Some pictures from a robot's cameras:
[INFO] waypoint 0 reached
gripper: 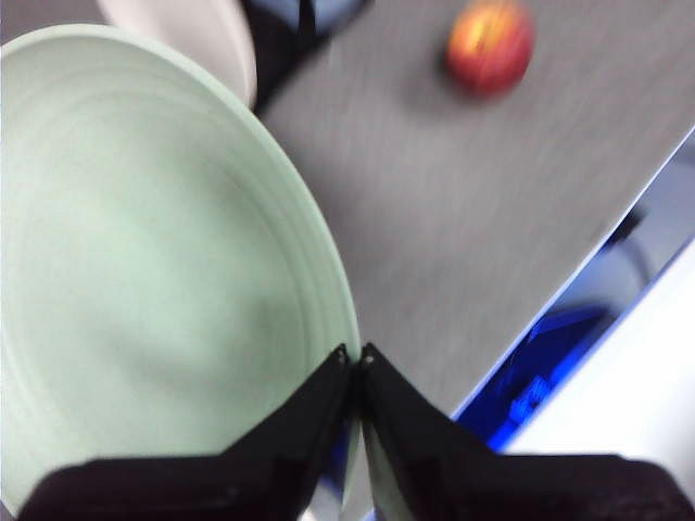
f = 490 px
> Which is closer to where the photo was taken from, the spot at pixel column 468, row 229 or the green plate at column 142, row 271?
the green plate at column 142, row 271
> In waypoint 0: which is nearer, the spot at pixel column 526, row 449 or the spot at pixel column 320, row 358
the spot at pixel column 320, row 358
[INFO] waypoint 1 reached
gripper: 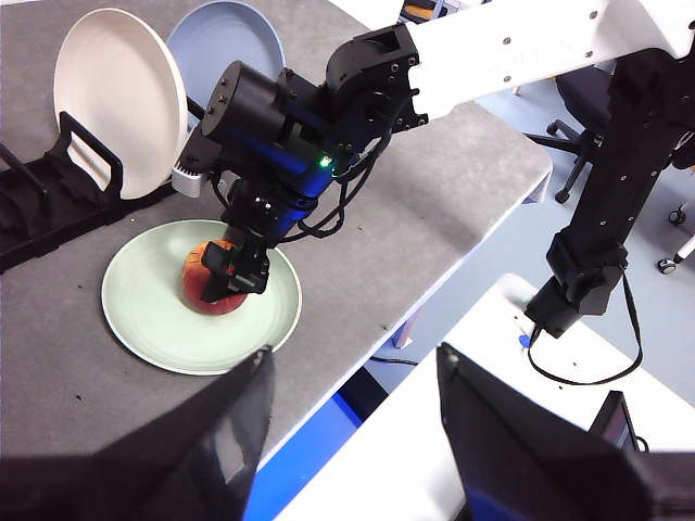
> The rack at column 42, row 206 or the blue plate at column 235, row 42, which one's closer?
the rack
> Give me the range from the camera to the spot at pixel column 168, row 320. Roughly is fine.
20 inches
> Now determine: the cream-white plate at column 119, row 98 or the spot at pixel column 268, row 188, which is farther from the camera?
the cream-white plate at column 119, row 98
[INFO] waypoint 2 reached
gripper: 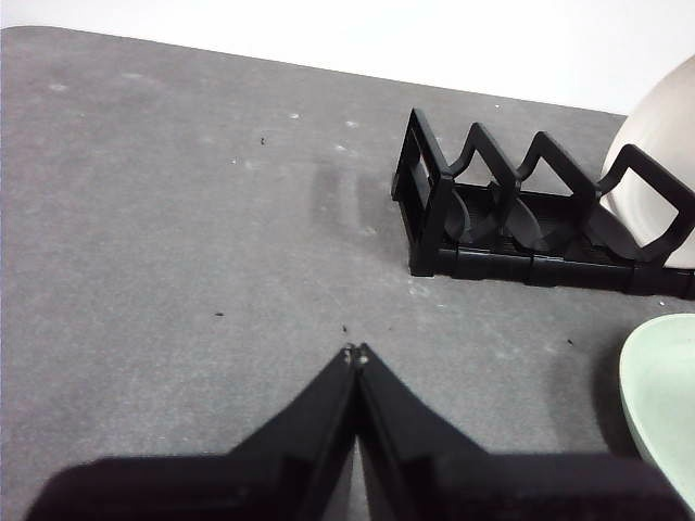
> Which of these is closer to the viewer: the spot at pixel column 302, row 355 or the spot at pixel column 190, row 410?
the spot at pixel column 190, row 410
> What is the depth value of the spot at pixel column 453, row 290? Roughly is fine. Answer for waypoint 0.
16 inches
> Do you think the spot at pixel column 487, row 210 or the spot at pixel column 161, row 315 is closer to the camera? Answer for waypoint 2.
the spot at pixel column 161, row 315
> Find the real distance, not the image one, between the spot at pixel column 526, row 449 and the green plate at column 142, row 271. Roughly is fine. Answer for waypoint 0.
13 inches
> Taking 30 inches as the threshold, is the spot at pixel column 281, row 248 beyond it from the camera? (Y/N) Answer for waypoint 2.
N
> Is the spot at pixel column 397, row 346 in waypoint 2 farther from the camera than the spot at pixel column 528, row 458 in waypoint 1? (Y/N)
Y
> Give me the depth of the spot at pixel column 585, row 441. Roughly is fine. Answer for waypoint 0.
15 inches
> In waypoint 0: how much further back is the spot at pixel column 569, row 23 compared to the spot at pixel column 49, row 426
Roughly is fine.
11 inches
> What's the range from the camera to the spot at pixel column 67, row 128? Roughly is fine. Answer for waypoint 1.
22 inches
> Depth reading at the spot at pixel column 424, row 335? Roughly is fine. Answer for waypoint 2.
12 inches
